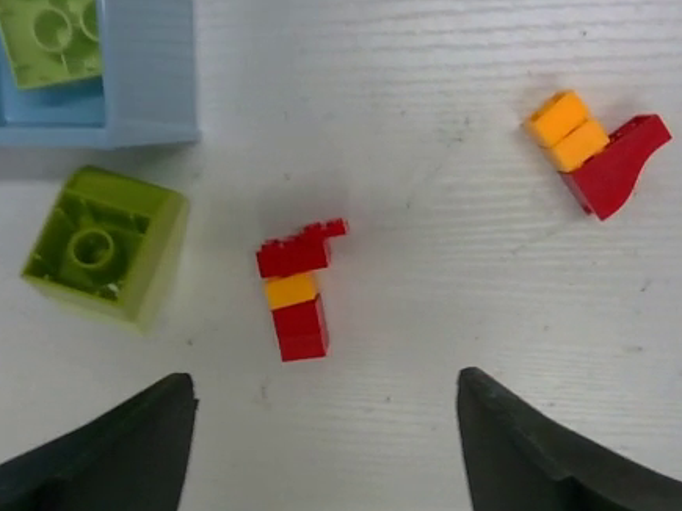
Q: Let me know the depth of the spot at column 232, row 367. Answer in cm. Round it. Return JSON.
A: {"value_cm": 24}
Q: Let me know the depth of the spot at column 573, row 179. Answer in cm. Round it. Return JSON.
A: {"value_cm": 20}
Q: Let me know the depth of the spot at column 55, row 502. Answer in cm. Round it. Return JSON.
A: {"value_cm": 8}
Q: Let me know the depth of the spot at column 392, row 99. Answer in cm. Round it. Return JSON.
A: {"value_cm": 21}
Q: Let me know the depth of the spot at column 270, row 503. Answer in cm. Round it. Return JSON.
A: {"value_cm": 25}
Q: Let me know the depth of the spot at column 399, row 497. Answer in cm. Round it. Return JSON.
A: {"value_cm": 24}
